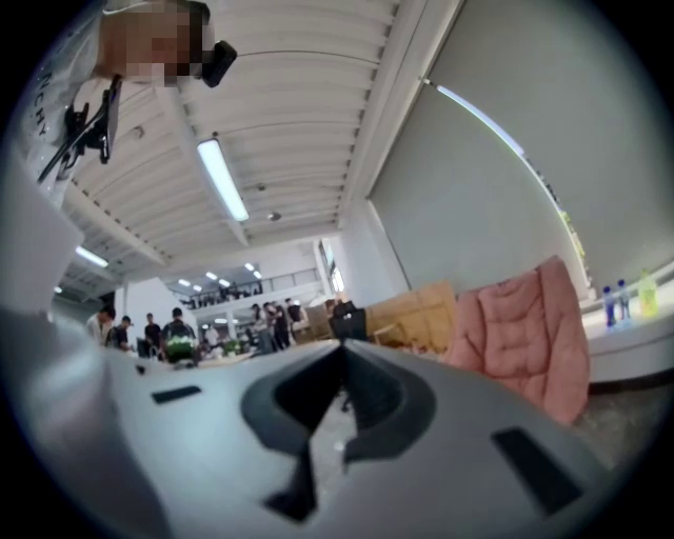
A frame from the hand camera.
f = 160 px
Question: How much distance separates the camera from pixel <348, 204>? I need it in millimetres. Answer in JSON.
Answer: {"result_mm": 2608}

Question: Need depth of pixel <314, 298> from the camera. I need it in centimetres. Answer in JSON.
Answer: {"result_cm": 352.0}

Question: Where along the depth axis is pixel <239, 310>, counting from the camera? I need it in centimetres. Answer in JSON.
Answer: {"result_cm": 320.9}

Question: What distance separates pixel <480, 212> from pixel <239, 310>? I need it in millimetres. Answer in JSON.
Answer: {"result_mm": 4296}

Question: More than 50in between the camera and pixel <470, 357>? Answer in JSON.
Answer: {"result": false}

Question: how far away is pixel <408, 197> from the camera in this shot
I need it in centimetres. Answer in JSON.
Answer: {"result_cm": 156.3}

